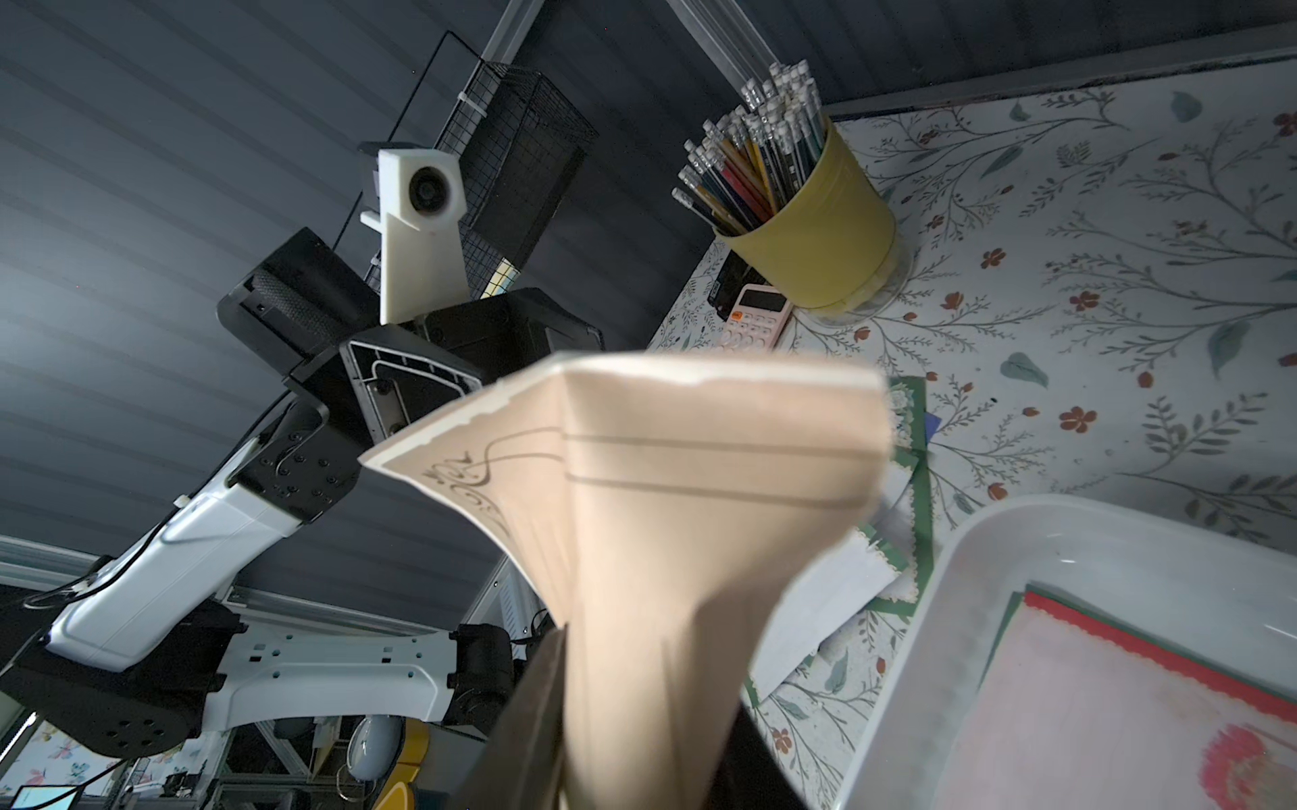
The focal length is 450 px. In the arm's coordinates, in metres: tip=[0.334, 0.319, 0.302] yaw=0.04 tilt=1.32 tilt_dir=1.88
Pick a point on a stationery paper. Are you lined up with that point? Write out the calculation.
Stationery paper: pixel (1101, 721)
Where the gripper would land, going straight down: (1031, 773)
Offset right in the image ≈ 0.040 m
Offset up in the image ≈ 0.016 m
Image right, in the arm's axes = (cos(yaw), sin(yaw)) = (cos(0.04), sin(0.04)) = (0.999, 0.040)
Image up, in the arm's axes = (-sin(yaw), cos(yaw)) = (-0.040, 0.999)
Move = offset right · image right + offset up · image up = 0.040 · (0.999, 0.040) + 0.016 · (-0.040, 0.999) = (0.039, 0.018) m
New position = tip + move = (0.334, 0.319) + (0.039, 0.018) = (0.373, 0.337) m
Length of the move = √(0.039² + 0.018²) = 0.043 m
Lined up (within 0.02 m)? 0.043 ≥ 0.02, so no
